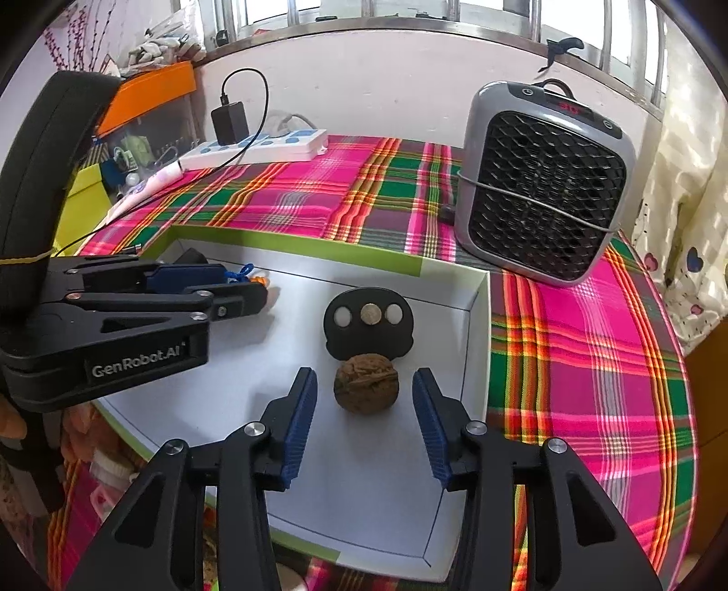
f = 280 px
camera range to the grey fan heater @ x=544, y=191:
129 mm.
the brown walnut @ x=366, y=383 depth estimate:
116 mm.
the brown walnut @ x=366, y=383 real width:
29 mm.
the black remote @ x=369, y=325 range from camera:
136 mm.
